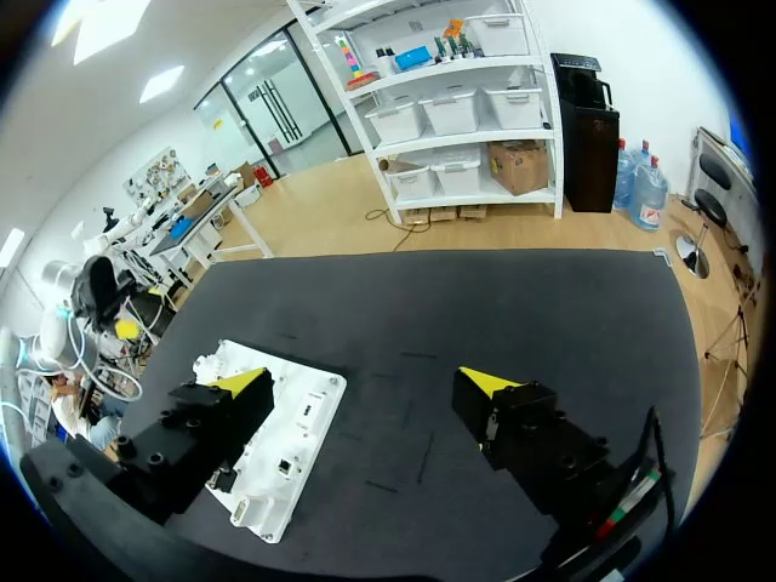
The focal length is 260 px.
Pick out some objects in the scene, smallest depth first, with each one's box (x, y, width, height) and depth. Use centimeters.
- white plastic panel: [194, 341, 153, 202]; 24.1 cm
- white storage bin: [484, 86, 58, 43]; 84.3 cm
- white storage bin: [420, 85, 58, 51]; 100.4 cm
- white metal shelf: [373, 115, 182, 41]; 102.5 cm
- brown cardboard box: [489, 141, 59, 54]; 109.6 cm
- white storage bin: [365, 96, 59, 48]; 117.1 cm
- white storage bin: [430, 147, 51, 49]; 129.3 cm
- white metal shelf: [395, 177, 160, 33]; 133.3 cm
- brown cardboard box: [460, 205, 27, 14]; 144.5 cm
- white storage bin: [386, 154, 52, 46]; 147.5 cm
- brown cardboard box: [430, 206, 27, 16]; 153.3 cm
- brown cardboard box: [182, 192, 31, 27]; 155.2 cm
- brown cardboard box: [230, 162, 26, 26]; 318.2 cm

